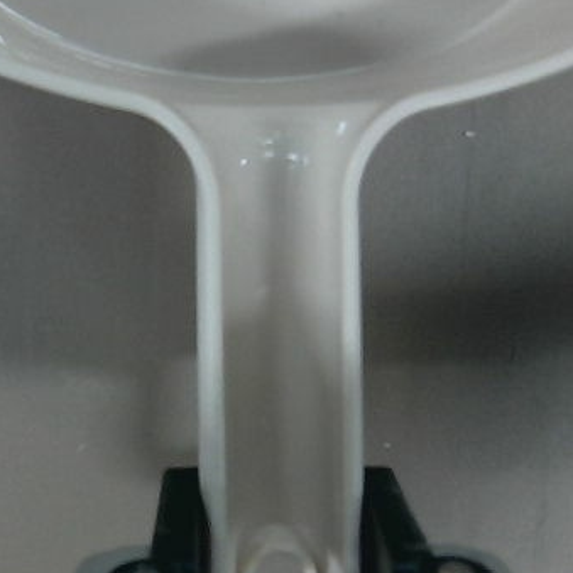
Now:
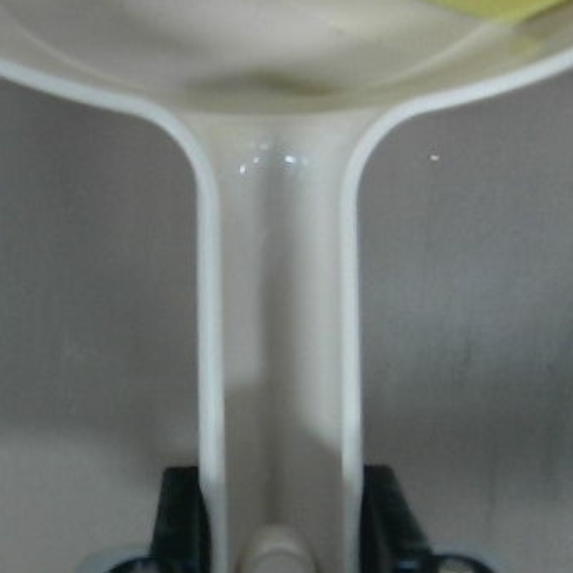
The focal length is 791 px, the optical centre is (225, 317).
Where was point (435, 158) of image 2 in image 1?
[471, 135]
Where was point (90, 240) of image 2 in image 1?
[82, 259]
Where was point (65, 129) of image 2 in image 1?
[41, 133]
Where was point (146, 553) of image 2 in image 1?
on the gripper
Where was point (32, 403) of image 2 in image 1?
[37, 438]
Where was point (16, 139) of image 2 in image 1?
out of view
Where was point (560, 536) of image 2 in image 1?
out of view
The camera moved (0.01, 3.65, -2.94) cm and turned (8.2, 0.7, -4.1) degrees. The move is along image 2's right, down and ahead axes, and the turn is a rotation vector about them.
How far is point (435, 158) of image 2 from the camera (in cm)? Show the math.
In image 1: (471, 135)
Lens distortion: small
With the camera's turn undone = (471, 135) rotated by (-8.2, -0.7, 4.1) degrees = (464, 269)
Parallax in y = 269 - 158 = 111 px
Pixels from centre = 269 - 317 = -48 px
Depth = (focal length · move down - pixels from centre · move ahead) / parallax = (791 · 3.65 - (-48) · (-2.94)) / 111 = (2887.15 - 141.12) / 111 = 2746.03 / 111 = 24.7 cm
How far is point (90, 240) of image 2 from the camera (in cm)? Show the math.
In image 1: (82, 259)
Lens distortion: small
With the camera's turn undone = (82, 259) rotated by (-8.2, -0.7, 4.1) degrees = (73, 362)
Parallax in y = 362 - 240 = 122 px
Pixels from centre = 362 - 317 = 45 px
Depth = (focal length · move down - pixels from centre · move ahead) / parallax = (791 · 3.65 - 45 · (-2.94)) / 122 = (2887.15 - (-132.3)) / 122 = 3019.45 / 122 = 24.7 cm
